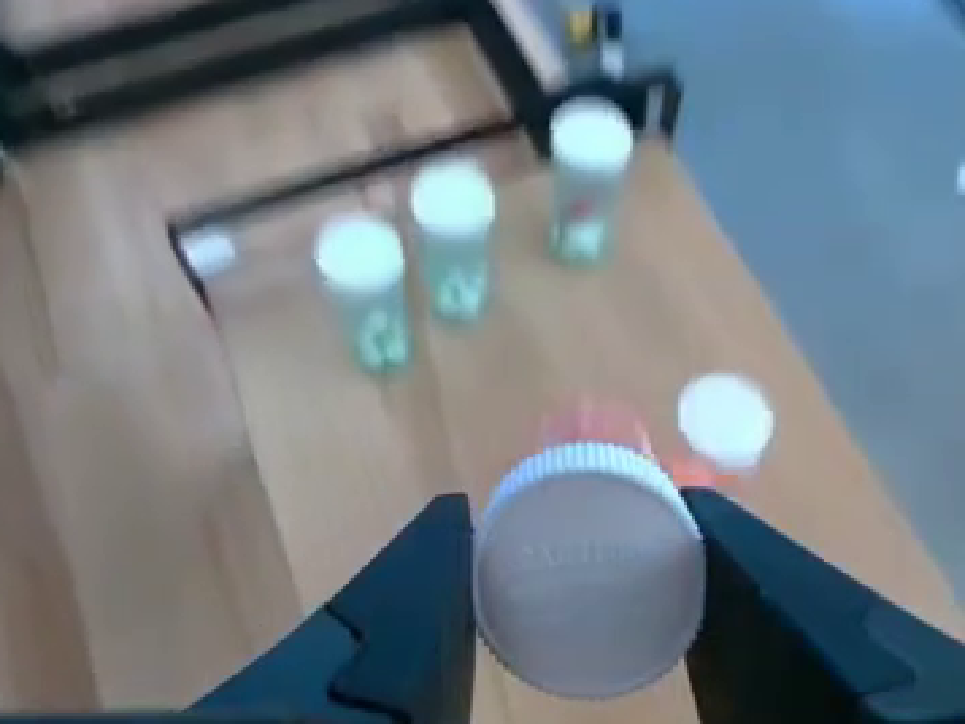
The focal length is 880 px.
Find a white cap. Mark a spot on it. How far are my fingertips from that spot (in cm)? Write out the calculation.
Where the fingertips would meet: at (582, 528), depth ≈ 10.9 cm
White cap: at (590, 563), depth ≈ 9.2 cm
Ahead = object depth - fingertip depth = 9.2 - 10.9 = -1.7 cm
Right of the fingertips ≈ -0.1 cm
Down from the fingertips ≈ 0.1 cm
Total distance = sqrt(ahead^2 + right^2 + down^2) = sqrt((-1.7)^2 + (-0.1)^2 + 0.1^2) = 1.7 cm
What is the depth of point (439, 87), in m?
0.584
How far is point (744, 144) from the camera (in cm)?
171.6
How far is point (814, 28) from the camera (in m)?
1.866
